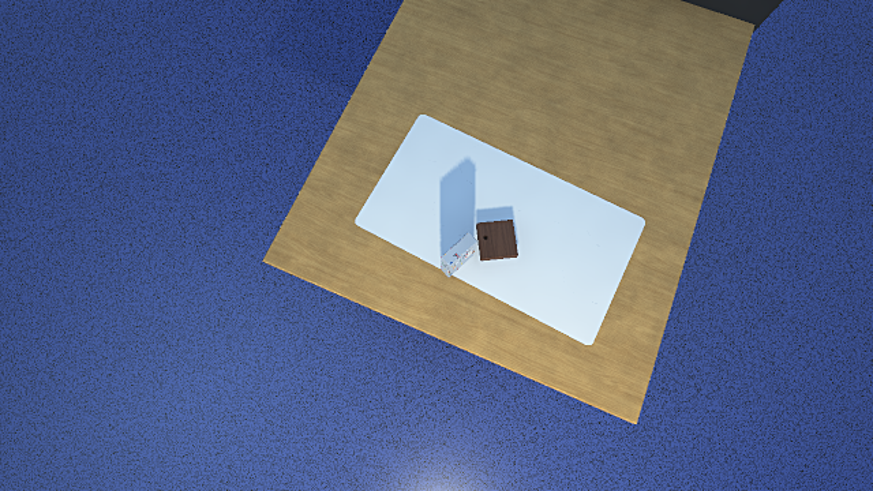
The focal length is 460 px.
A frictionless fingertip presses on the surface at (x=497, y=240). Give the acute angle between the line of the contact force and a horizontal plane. 90°.
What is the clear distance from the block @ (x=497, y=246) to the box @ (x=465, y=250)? 13 mm.
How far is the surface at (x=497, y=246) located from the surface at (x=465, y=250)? 115 mm.
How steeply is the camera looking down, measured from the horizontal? 75°.
